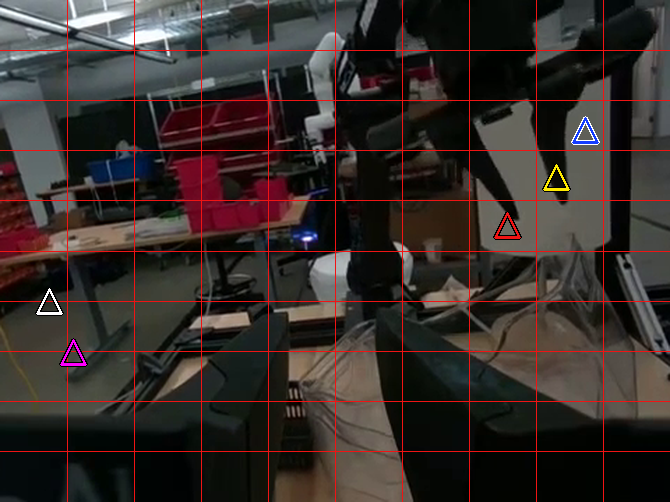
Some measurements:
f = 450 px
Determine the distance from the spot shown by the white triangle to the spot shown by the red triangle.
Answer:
478.5 cm
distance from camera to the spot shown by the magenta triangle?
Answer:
305.3 cm
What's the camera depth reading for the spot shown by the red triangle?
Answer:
59.8 cm
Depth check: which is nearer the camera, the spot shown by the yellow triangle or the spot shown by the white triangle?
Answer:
the spot shown by the yellow triangle
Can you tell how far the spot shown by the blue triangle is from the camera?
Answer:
53.8 cm
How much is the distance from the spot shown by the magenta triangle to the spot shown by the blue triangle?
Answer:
341.7 cm
